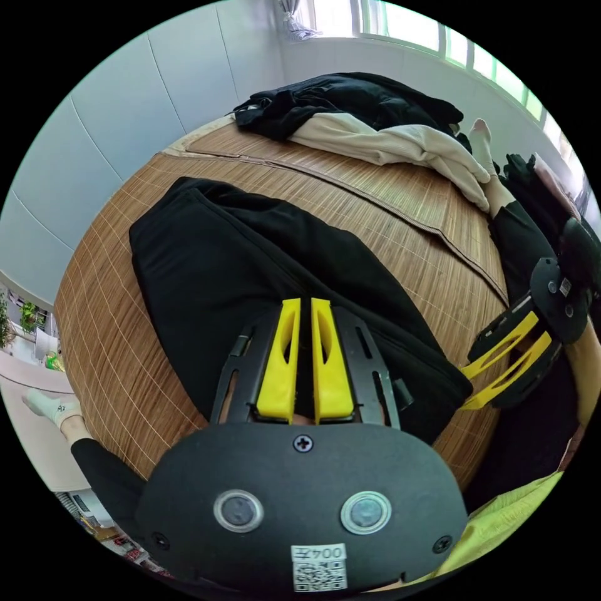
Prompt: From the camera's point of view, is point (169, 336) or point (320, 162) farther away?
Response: point (320, 162)

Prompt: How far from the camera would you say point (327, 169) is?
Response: 0.330m

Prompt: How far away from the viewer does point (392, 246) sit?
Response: 0.264m

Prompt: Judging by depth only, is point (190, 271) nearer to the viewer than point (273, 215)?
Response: yes

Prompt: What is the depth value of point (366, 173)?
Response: 0.327m

